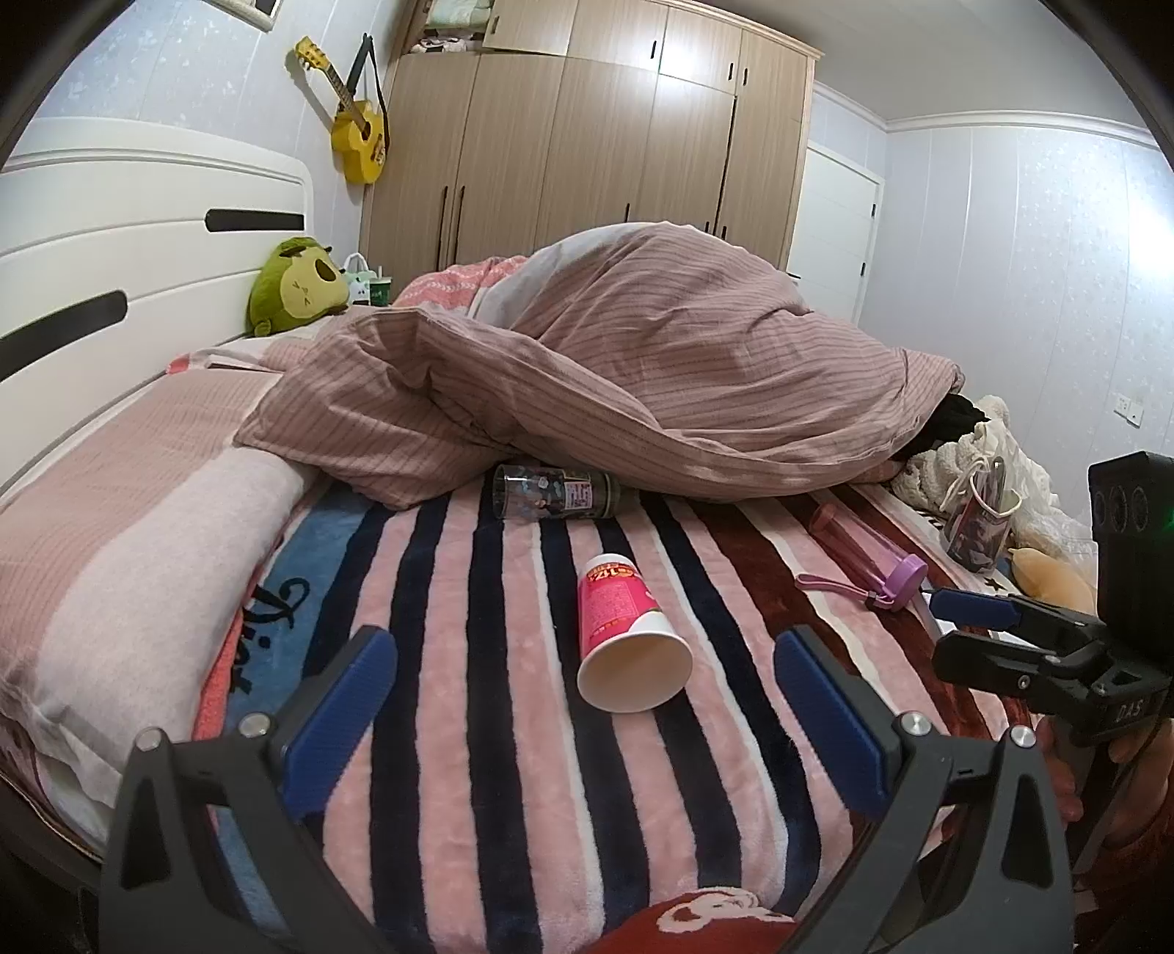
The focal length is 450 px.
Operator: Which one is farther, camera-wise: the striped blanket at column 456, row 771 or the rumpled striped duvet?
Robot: The rumpled striped duvet.
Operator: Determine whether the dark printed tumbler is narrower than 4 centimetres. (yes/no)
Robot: No.
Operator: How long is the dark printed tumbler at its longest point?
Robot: 15.4 centimetres.
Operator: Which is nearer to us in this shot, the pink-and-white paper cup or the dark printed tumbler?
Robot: The pink-and-white paper cup.
